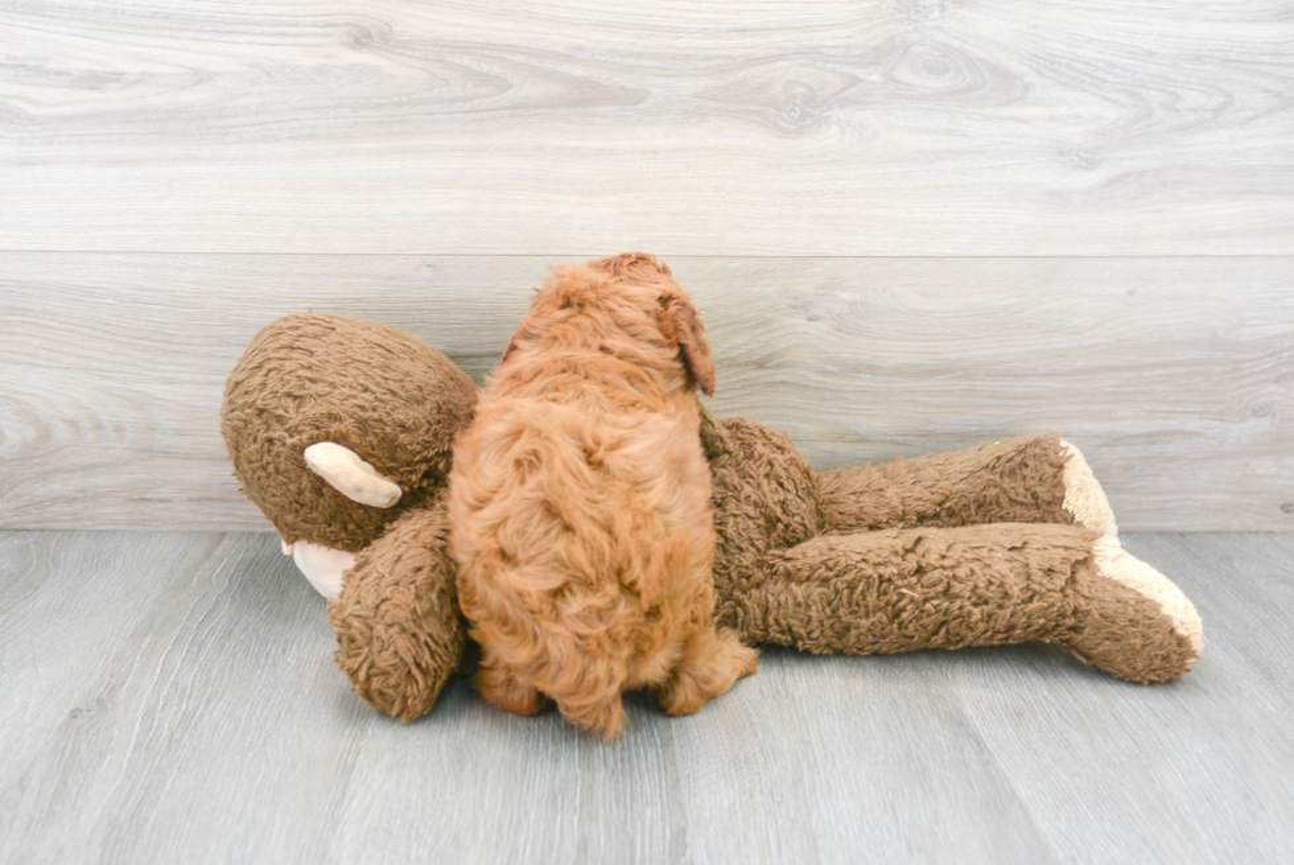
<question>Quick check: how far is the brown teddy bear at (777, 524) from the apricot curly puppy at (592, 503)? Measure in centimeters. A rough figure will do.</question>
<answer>17 cm.</answer>
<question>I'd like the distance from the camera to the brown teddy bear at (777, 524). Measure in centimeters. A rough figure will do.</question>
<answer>71 cm.</answer>
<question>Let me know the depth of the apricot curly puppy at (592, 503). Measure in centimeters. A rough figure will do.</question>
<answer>58 cm.</answer>
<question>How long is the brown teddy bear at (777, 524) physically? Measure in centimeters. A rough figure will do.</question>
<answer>59 cm.</answer>
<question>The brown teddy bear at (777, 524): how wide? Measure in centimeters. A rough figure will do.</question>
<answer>22 cm.</answer>
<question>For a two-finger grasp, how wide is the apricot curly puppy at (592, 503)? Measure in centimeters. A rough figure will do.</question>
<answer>14 cm.</answer>
